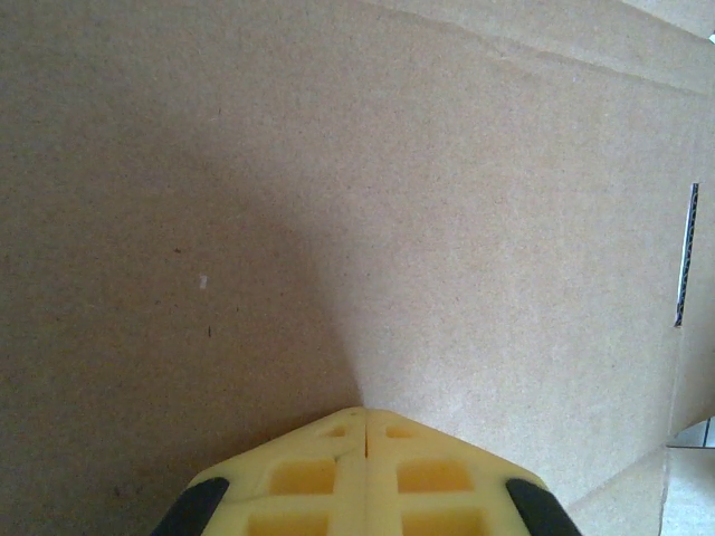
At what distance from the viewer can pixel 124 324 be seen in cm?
6.8

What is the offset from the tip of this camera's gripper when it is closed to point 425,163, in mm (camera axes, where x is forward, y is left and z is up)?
(4, -14, 58)

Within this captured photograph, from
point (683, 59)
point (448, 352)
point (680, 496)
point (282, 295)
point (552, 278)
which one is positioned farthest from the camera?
point (680, 496)

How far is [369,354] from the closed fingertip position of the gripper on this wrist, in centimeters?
1.6

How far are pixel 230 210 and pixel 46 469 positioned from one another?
4.8 cm

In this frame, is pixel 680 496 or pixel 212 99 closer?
pixel 212 99

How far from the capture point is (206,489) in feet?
0.203

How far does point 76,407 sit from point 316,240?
47 mm

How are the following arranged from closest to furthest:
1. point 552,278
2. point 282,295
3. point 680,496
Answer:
point 282,295
point 552,278
point 680,496

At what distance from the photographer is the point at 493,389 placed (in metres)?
0.122

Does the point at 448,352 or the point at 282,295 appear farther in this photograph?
the point at 448,352

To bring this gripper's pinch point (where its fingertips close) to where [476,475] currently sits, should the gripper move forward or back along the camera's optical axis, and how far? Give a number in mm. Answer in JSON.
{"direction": "back", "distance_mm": 28}

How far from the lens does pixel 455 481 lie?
0.071 metres

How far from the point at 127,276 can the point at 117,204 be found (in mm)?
11

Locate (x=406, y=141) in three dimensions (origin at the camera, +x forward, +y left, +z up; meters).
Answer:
(0.094, -0.011, 0.028)

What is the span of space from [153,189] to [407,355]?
64 millimetres

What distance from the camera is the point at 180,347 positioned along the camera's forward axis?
0.073m

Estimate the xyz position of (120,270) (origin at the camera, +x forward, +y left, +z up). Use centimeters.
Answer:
(6.6, 3.6, 0.0)

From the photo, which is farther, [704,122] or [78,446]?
[704,122]

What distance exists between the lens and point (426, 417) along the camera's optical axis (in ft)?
0.356

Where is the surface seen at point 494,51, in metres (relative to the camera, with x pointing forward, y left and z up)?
(0.105, -0.033, 0.052)

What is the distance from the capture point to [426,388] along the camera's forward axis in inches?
4.21

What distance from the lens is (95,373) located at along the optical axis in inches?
2.62

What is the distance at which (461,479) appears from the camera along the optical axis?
6.8 centimetres

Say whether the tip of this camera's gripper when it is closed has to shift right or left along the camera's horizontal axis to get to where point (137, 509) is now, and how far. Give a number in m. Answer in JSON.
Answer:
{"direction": "left", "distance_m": 0.037}

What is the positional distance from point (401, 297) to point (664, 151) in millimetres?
125

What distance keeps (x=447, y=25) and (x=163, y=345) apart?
0.087 m
